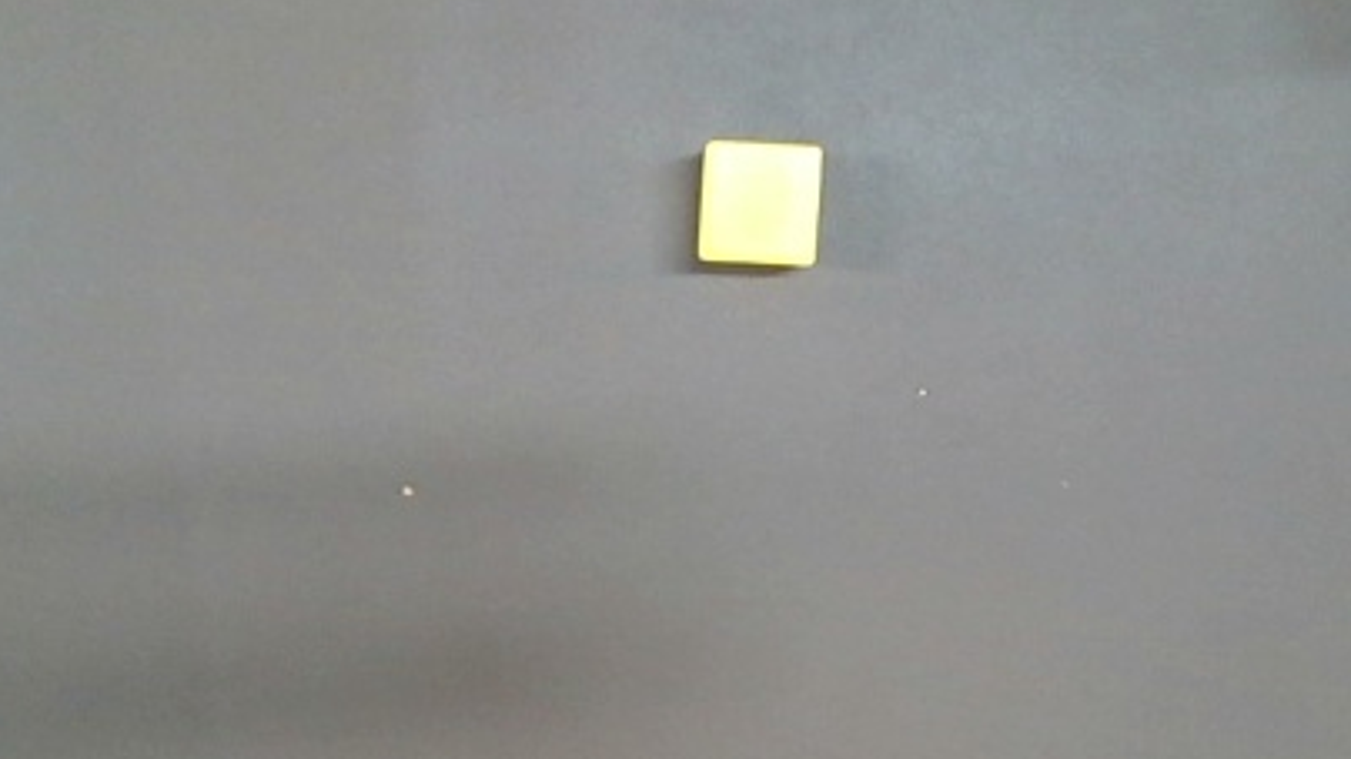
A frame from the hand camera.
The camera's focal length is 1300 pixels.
**how wide is the yellow block near (760,215), more than 1 in?**
yep

